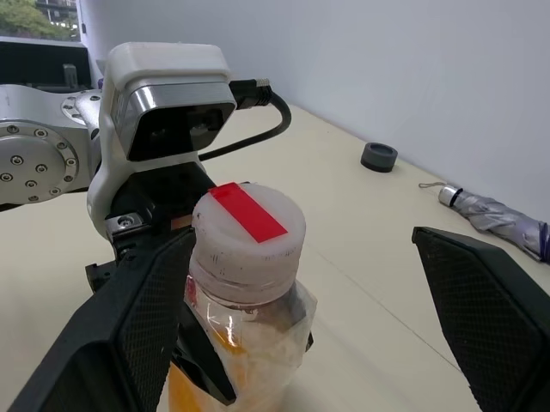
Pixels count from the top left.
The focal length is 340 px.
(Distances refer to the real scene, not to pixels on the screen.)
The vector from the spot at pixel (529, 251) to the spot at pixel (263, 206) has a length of 0.497 m.
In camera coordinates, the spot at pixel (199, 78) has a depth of 0.127 m.
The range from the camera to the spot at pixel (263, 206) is 0.137 m.
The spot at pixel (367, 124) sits 0.730 m from the camera.
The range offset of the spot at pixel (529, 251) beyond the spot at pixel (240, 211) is 0.334 m.
